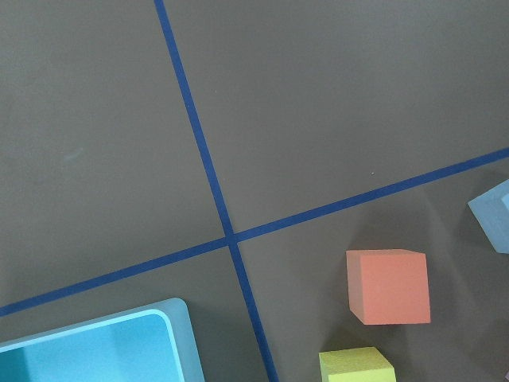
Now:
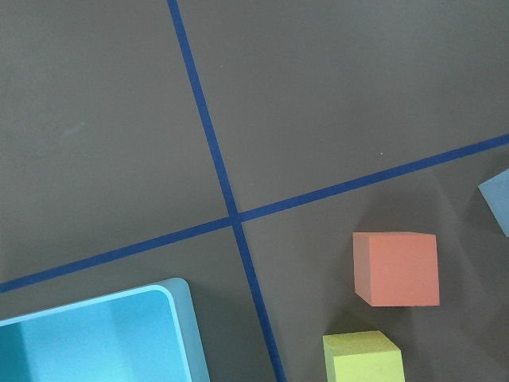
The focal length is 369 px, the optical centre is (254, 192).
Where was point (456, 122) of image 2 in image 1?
[444, 141]
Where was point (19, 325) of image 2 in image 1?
[23, 350]
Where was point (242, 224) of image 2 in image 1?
[238, 244]
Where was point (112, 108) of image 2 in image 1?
[110, 133]
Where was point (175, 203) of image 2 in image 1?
[172, 225]
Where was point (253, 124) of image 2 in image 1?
[247, 146]
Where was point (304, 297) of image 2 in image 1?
[300, 315]
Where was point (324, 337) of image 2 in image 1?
[321, 354]
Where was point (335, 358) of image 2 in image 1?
[330, 376]
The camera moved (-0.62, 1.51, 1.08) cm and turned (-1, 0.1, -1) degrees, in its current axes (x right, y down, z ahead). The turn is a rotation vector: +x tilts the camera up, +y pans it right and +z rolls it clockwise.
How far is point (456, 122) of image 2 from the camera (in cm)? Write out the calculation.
Same point in image 1: (444, 141)
Lens distortion: small
Without the rotation = (444, 141) rotated by (1, -0.1, 1) degrees = (445, 138)
Parallax in y = 138 - 122 = 16 px
Pixels from centre = 138 - 192 = -54 px
Depth = (focal length · move down - pixels from centre · move ahead) / parallax = (369 · 1.51 - (-54) · 1.08) / 16 = (557.19 - (-58.32)) / 16 = 615.51 / 16 = 38.5 cm
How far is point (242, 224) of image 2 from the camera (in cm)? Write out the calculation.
Same point in image 1: (238, 244)
Lens distortion: small
Without the rotation = (238, 244) rotated by (1, -0.1, 1) degrees = (237, 237)
Parallax in y = 237 - 224 = 13 px
Pixels from centre = 237 - 192 = 45 px
Depth = (focal length · move down - pixels from centre · move ahead) / parallax = (369 · 1.51 - 45 · 1.08) / 13 = (557.19 - 48.6) / 13 = 508.59 / 13 = 39.1 cm
